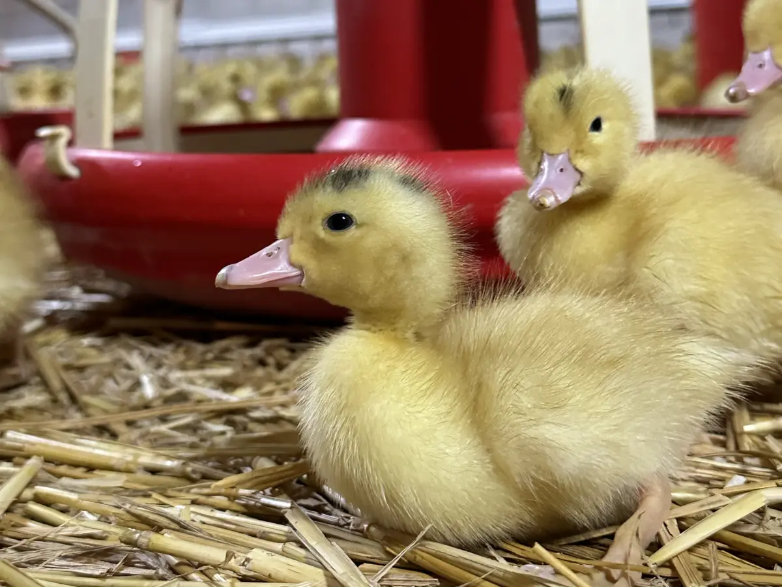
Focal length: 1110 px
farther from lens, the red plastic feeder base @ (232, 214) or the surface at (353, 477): the red plastic feeder base @ (232, 214)
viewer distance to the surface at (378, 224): 27.0 cm
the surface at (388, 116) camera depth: 52.5 cm
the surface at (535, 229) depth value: 32.9 cm
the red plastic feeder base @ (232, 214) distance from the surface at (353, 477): 16.5 cm
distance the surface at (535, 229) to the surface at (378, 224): 7.5 cm
